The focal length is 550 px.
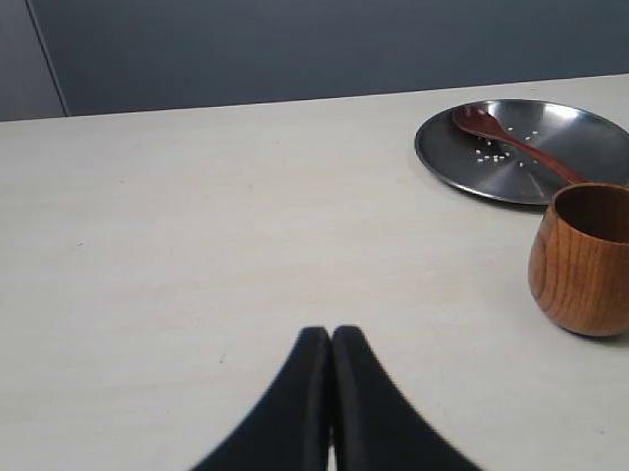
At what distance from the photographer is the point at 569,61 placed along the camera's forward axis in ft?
3.04

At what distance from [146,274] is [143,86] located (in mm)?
619

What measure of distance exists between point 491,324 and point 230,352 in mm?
167

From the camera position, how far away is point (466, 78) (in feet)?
3.08

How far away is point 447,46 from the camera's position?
0.90 meters

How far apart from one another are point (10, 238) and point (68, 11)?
55.4 centimetres

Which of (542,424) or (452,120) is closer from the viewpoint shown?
(542,424)

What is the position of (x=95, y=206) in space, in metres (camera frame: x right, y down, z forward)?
(-0.197, -0.026, 0.499)

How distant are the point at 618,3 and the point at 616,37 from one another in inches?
2.18

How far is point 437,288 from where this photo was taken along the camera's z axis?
383 millimetres

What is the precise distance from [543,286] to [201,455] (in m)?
0.22

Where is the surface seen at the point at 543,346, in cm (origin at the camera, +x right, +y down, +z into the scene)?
(14.0, 6.8, 33.6)

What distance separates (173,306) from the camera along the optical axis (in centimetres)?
38.5

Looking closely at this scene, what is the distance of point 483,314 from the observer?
361mm

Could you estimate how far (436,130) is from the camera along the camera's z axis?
0.56 meters

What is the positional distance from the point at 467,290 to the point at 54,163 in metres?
0.44

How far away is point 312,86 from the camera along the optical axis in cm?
94.3

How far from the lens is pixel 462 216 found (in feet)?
1.48

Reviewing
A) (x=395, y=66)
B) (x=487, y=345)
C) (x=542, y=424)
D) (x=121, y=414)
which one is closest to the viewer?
(x=542, y=424)

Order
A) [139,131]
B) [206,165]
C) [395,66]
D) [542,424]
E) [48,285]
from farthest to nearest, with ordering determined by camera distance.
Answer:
[395,66] → [139,131] → [206,165] → [48,285] → [542,424]

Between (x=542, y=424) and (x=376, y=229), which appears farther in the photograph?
(x=376, y=229)

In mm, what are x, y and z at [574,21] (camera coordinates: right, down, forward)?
(422, -347, 883)
